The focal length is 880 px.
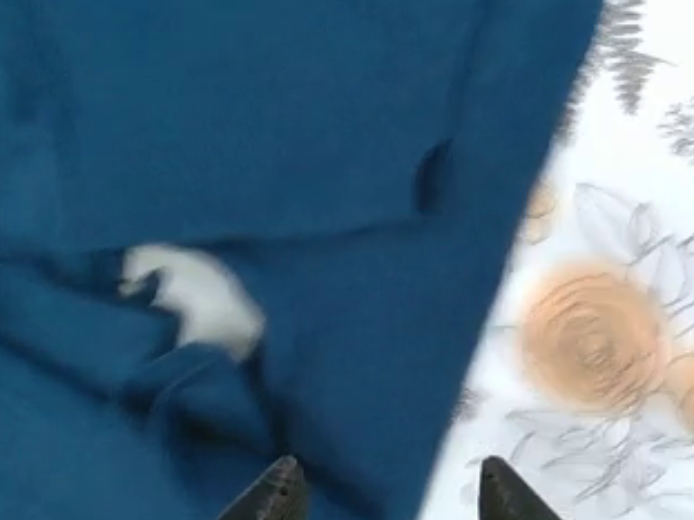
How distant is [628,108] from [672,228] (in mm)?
34

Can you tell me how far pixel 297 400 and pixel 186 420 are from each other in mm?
35

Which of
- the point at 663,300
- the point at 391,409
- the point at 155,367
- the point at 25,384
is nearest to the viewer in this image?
the point at 663,300

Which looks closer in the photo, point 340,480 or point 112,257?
point 340,480

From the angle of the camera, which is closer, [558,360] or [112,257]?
[558,360]

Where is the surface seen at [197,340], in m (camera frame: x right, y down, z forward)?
(-0.049, 0.027, 0.291)

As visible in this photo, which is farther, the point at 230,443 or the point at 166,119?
the point at 166,119

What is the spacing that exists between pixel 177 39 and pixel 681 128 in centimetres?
16.1

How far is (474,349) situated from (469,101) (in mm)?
70

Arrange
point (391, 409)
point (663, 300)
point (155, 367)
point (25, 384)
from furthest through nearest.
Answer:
1. point (25, 384)
2. point (155, 367)
3. point (391, 409)
4. point (663, 300)

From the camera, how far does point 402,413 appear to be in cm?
25.4

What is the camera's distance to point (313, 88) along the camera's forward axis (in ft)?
0.890

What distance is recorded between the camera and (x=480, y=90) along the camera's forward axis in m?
0.250

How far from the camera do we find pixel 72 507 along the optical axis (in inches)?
11.57

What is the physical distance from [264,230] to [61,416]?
3.85 inches

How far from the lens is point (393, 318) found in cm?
25.7

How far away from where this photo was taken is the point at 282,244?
0.900ft

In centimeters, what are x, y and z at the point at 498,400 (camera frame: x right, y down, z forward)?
(4.3, 4.0, 24.5)

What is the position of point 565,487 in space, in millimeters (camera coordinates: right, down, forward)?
(61, 63, 235)

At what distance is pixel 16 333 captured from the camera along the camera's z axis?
0.316 meters

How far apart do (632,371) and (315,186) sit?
10.7cm

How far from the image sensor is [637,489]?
0.226m

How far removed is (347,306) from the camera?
26.3 centimetres
